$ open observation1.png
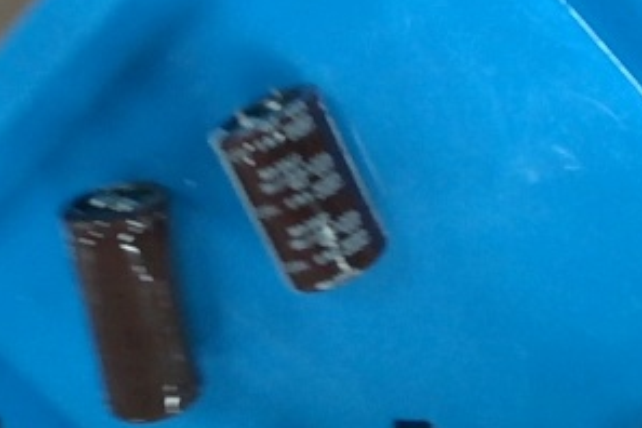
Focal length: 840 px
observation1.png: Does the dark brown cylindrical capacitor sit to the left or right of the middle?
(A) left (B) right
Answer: (A)
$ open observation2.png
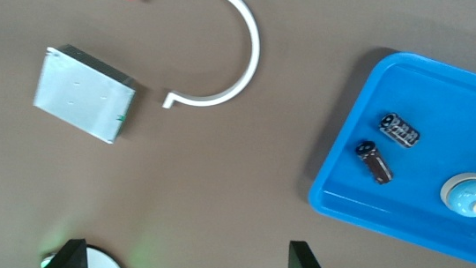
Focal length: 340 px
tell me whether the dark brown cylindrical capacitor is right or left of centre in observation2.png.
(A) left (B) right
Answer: (B)
